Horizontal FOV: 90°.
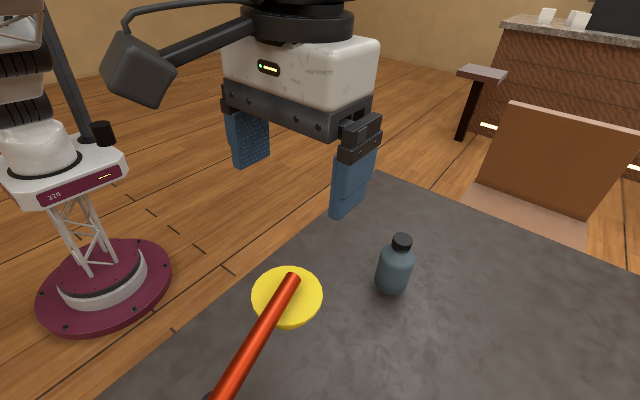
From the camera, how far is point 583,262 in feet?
2.701

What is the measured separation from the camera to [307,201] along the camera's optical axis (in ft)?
7.133

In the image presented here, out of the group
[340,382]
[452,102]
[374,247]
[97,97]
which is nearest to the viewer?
[340,382]

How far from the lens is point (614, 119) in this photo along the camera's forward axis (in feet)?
8.389

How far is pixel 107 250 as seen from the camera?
56.83 inches

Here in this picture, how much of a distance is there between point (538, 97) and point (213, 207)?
9.416 ft

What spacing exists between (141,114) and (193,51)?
3509 mm

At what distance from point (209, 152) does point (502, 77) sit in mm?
2484

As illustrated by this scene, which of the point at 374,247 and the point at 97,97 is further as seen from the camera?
the point at 97,97

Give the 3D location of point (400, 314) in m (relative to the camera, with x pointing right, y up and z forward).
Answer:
(0.169, -0.241, 0.669)

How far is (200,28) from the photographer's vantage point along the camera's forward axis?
4.815 metres

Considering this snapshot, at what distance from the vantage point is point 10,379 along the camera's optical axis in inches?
46.98

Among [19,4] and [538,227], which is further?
[538,227]

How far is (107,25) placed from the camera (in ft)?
12.673

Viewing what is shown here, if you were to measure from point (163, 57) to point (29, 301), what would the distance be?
6.178 feet

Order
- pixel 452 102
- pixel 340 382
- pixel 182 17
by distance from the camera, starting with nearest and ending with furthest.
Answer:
pixel 340 382, pixel 452 102, pixel 182 17

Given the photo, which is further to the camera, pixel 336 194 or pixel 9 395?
pixel 9 395

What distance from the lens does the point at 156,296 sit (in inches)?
57.57

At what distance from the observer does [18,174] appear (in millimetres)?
1042

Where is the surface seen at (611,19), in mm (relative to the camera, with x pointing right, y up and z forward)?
(2234, 1383, 2436)

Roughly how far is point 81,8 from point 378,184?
14.438 ft

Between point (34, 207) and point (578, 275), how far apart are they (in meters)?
1.582

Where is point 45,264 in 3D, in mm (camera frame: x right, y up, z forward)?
(-1402, -329, 1624)
